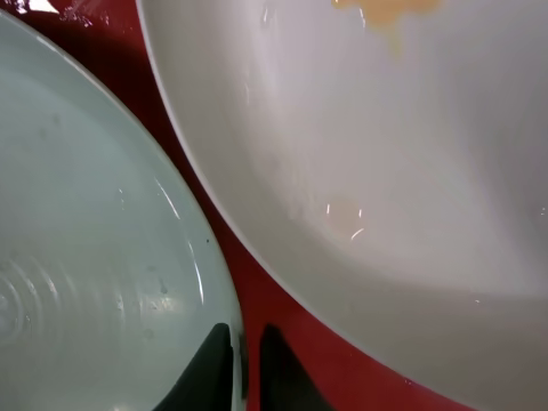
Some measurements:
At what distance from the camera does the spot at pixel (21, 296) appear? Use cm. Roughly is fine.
I'd say 11 centimeters.
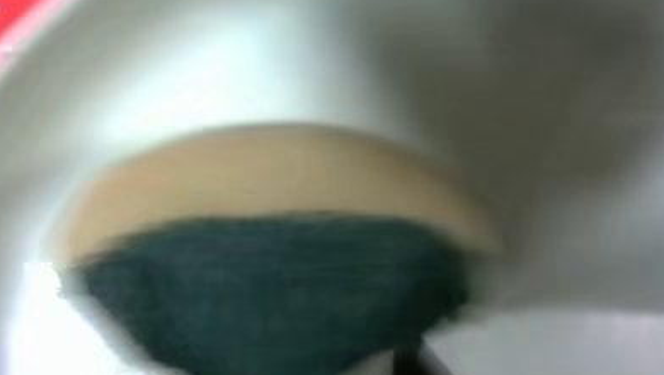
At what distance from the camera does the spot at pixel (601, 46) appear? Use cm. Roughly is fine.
I'd say 10 centimeters.
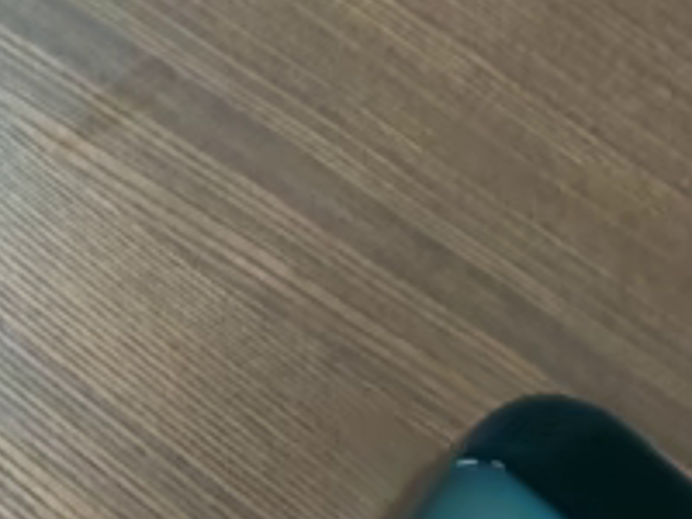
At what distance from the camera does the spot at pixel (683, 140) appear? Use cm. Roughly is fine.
I'd say 34 centimeters.
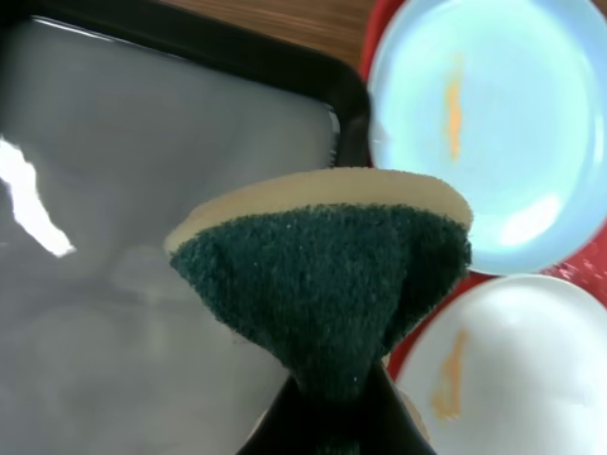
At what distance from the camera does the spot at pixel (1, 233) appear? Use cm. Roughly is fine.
I'd say 21 centimeters.
